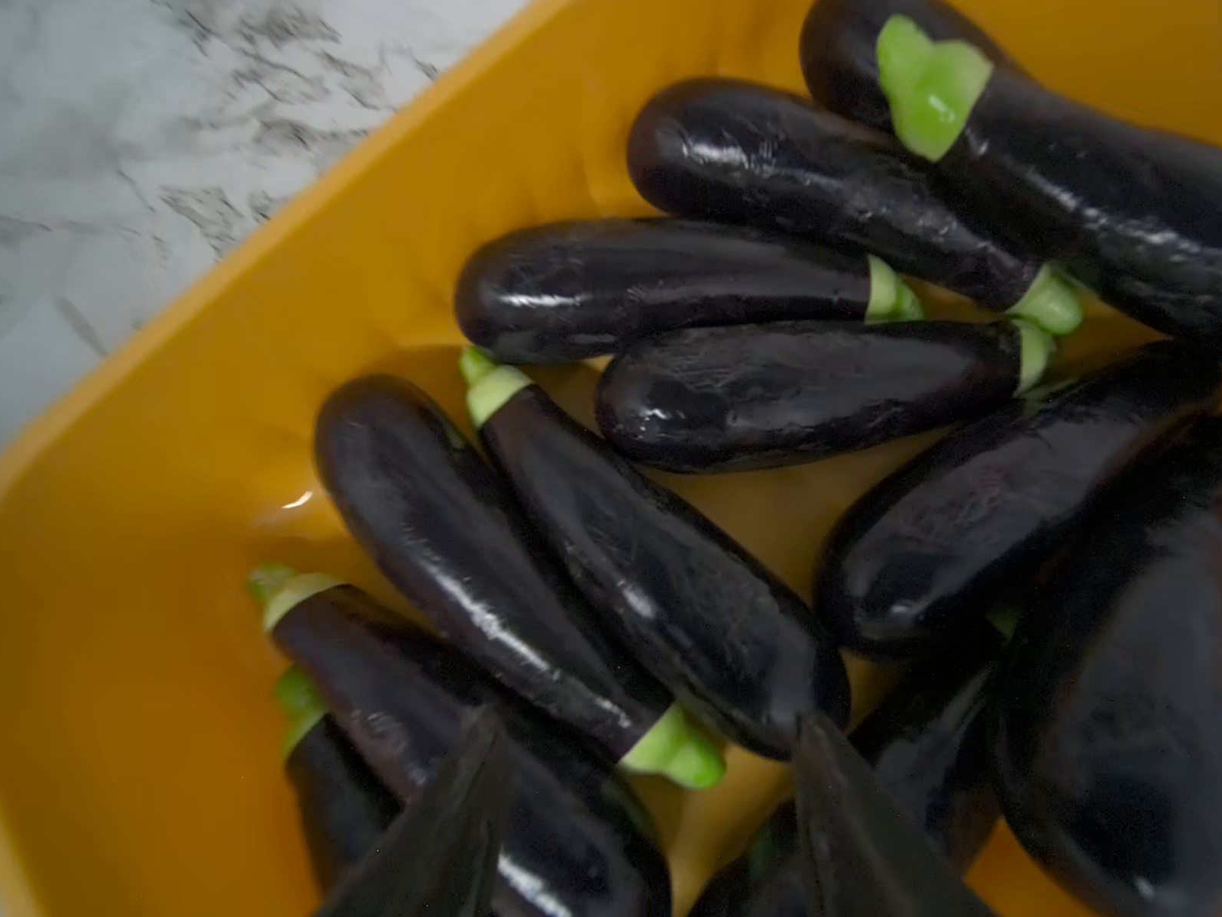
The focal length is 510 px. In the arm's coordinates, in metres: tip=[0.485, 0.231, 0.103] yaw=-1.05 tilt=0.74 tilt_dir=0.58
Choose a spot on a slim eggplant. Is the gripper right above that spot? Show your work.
Slim eggplant: at (709, 619)
Where the gripper would land: (647, 705)
Error right in the picture ≈ 0.016 m
Error up in the picture ≈ 0.021 m
Picture right, in the arm's axes = (cos(yaw), sin(yaw)) = (cos(-1.05), sin(-1.05)) = (0.498, -0.867)
Picture up, in the arm's axes = (-sin(yaw), cos(yaw)) = (0.867, 0.498)
Move = error right × picture right + error up × picture up = 0.016 × (0.498, -0.867) + 0.021 × (0.867, 0.498) = (0.026, -0.003) m
Goal = tip + move = (0.485, 0.231) + (0.026, -0.003) = (0.511, 0.228) m
Length of the move = √(0.026² + (-0.003)²) = 0.026 m
Lined up (within 0.02 m)? 0.026 ≥ 0.02, so no
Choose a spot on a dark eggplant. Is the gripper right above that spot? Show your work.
Dark eggplant: at (786, 393)
Where the gripper would land: (647, 705)
Error right in the picture ≈ 0.041 m
Error up in the picture ≈ 0.080 m
Picture right, in the arm's axes = (cos(yaw), sin(yaw)) = (cos(-1.05), sin(-1.05)) = (0.498, -0.867)
Picture up, in the arm's axes = (-sin(yaw), cos(yaw)) = (0.867, 0.498)
Move = error right × picture right + error up × picture up = 0.041 × (0.498, -0.867) + 0.080 × (0.867, 0.498) = (0.090, 0.004) m
Goal = tip + move = (0.485, 0.231) + (0.090, 0.004) = (0.575, 0.235) m
Length of the move = √(0.090² + 0.004²) = 0.090 m
Lined up (within 0.02 m)? 0.090 ≥ 0.02, so no
